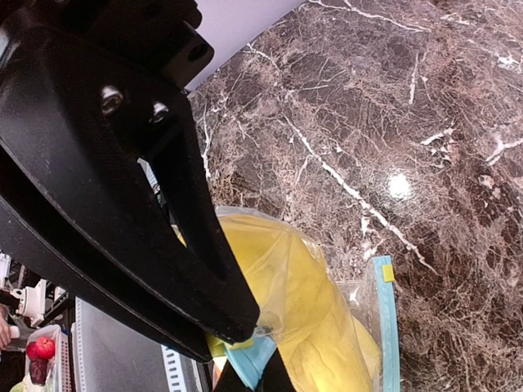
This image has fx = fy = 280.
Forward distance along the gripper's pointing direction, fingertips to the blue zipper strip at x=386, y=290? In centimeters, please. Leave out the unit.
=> 8.9
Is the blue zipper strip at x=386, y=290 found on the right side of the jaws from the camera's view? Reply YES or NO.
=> YES
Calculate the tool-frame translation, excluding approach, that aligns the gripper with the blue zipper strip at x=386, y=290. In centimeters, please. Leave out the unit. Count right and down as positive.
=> (10.7, 6.9)
